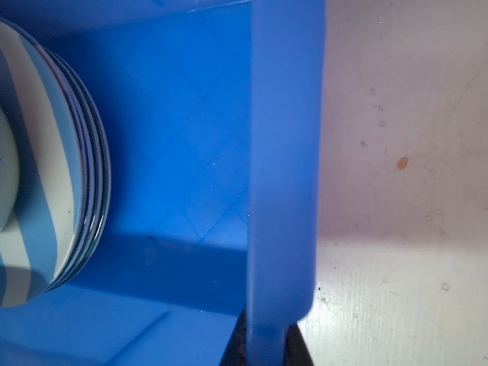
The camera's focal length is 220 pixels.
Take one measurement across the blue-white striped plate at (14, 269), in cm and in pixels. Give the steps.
Real size ≈ 17.8 cm
Edges: (26, 38), (26, 301)
Size in the image = 301 − 38 = 263 px
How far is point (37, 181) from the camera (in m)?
0.157
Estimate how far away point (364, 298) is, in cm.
14.9
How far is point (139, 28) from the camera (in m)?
0.172
